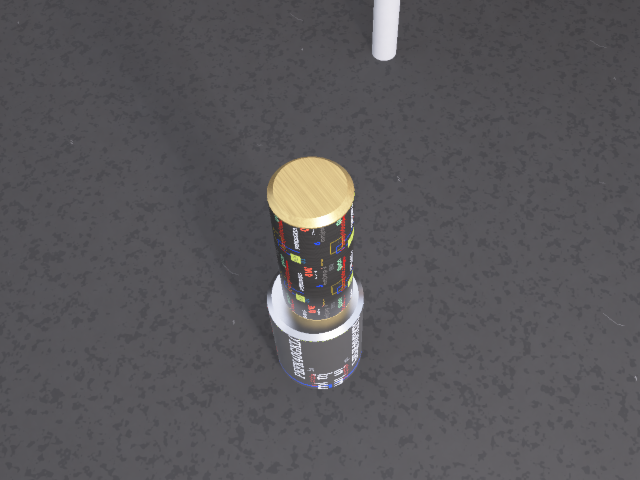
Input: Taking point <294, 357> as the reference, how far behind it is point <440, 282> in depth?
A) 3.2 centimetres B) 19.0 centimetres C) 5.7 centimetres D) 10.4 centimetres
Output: D
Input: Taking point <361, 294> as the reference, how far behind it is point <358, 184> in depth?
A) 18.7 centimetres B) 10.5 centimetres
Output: A
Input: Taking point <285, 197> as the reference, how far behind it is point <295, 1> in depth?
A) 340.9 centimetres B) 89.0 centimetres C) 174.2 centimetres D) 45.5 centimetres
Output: D
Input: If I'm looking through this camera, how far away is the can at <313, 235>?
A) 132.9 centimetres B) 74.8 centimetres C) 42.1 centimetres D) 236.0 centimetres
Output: C
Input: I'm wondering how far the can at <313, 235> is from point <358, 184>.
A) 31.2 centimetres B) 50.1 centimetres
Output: A
